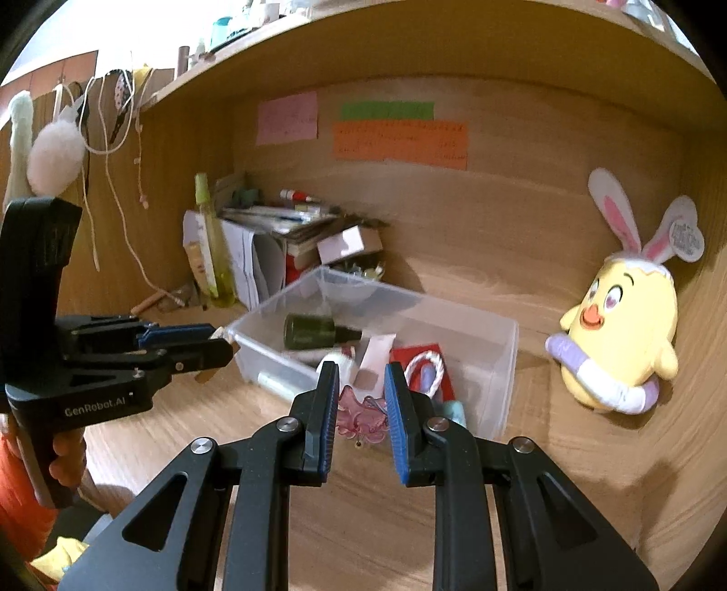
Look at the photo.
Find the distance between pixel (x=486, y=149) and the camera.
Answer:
12 in
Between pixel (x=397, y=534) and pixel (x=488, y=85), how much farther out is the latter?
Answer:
4 in
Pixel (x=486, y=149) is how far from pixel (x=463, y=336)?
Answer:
9 in
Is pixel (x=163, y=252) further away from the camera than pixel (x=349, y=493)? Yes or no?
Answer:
yes
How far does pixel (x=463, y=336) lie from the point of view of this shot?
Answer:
12 in
